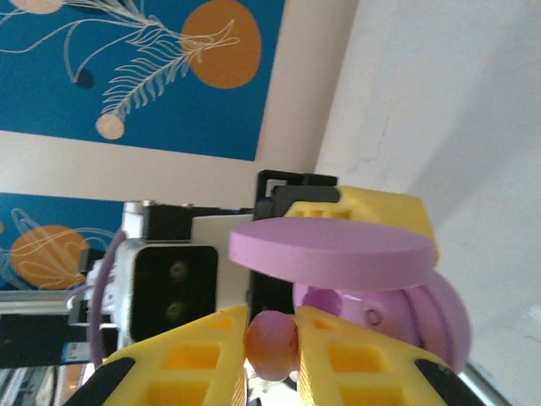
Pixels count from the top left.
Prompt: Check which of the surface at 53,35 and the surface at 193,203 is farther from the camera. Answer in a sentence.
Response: Depth comparison of the surface at 53,35 and the surface at 193,203: the farther is the surface at 193,203.

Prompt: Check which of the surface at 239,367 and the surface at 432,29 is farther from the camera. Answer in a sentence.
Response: Depth comparison of the surface at 239,367 and the surface at 432,29: the farther is the surface at 432,29.

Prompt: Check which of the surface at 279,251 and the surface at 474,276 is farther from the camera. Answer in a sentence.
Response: Depth comparison of the surface at 279,251 and the surface at 474,276: the farther is the surface at 474,276.

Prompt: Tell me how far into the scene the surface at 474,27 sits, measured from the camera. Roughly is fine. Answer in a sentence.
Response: From where the picture was taken, the surface at 474,27 is about 39 cm away.

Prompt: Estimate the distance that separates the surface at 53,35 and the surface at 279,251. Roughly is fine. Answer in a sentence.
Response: The direct distance between the surface at 53,35 and the surface at 279,251 works out to 70 cm.

